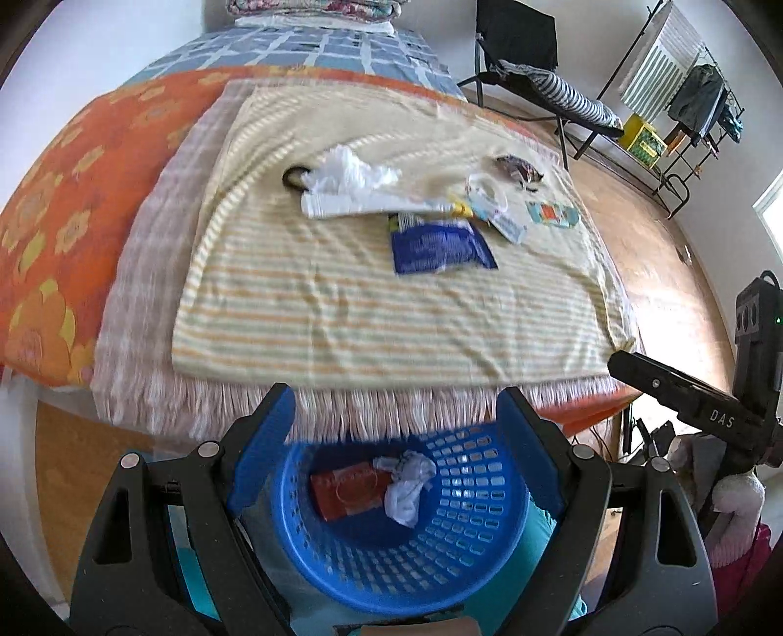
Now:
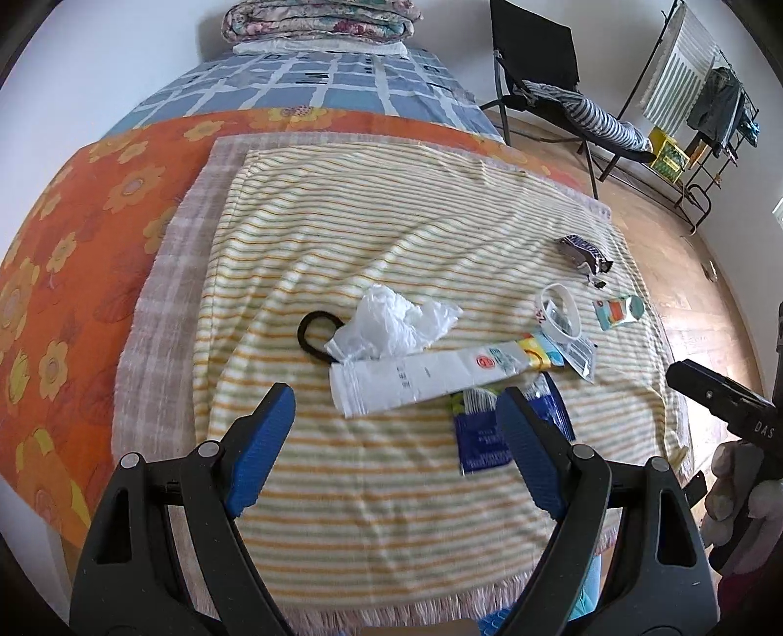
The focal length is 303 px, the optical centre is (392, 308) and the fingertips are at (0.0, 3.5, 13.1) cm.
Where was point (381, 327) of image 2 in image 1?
[340, 165]
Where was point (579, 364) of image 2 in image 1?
[506, 231]
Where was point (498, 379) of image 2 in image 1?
[425, 211]
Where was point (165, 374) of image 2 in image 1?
[178, 206]
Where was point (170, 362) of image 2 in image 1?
[183, 200]
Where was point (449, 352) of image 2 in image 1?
[390, 194]
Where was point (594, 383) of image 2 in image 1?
[522, 249]
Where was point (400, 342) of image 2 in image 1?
[352, 176]
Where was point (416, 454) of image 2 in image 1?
[359, 253]
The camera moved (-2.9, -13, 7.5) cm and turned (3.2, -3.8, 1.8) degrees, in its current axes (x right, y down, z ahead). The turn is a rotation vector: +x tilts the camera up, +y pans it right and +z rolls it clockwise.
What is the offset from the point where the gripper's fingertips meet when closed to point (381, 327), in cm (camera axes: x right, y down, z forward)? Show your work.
Match in image 1: (340, 165)
Lens distortion: too large to triangulate
Depth by eye ~ 19.5 cm
Right of the camera = (x - centre x) * depth / focal length = (381 - 392) * 19.5 / 303 = -0.7 cm
Down from the camera = (y - centre y) * depth / focal length = (327 - 308) * 19.5 / 303 = 1.2 cm
Offset = (right, down, depth) - fingertips = (-0.7, 1.2, 19.5) - (0.0, 3.5, 13.1) = (-0.7, -2.3, 6.4) cm
Between the fingers? no
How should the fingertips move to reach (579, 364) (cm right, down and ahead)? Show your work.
Match in image 1: (506, 231)
Lens distortion: too large to triangulate
Depth by eye ~ 24.5 cm
Right of the camera ~ 17.9 cm
Down from the camera ~ 5.3 cm
Offset = (right, down, depth) - fingertips = (17.9, 5.3, 24.5) - (0.0, 3.5, 13.1) = (17.9, 1.8, 11.4) cm
Between the fingers? no
